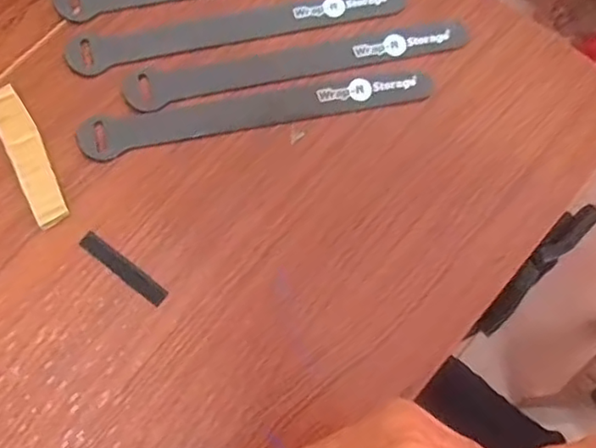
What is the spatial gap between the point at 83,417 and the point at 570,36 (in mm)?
870

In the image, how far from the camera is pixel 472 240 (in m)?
0.338

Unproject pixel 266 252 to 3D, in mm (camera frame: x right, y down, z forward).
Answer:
(-17, 15, 324)

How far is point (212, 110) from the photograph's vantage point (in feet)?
1.141

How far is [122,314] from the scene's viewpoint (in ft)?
1.020

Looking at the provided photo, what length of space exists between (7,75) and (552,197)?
30.9 cm

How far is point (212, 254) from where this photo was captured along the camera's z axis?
1.052 feet

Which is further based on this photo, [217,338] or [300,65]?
[300,65]

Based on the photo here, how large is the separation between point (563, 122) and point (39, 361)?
31.3 centimetres

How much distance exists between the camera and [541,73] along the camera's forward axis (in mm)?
373

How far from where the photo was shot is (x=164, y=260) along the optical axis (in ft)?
1.043

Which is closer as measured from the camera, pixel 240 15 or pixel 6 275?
pixel 6 275

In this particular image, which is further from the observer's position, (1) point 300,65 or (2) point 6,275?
(1) point 300,65

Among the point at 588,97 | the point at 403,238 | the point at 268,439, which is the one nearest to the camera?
the point at 268,439

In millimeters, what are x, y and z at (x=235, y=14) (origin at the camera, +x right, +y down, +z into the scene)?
(-38, -123, 368)

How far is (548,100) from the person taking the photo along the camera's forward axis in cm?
36.9

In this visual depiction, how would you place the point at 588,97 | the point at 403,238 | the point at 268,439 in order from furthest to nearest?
the point at 588,97, the point at 403,238, the point at 268,439

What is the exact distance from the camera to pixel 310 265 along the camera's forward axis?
0.326 meters

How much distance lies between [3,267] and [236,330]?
0.416 feet

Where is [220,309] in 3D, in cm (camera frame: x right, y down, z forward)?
(-4.0, 4.4, 31.4)

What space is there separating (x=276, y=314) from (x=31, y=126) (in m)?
0.171

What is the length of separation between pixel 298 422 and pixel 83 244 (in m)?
0.143

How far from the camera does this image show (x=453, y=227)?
34.0 centimetres
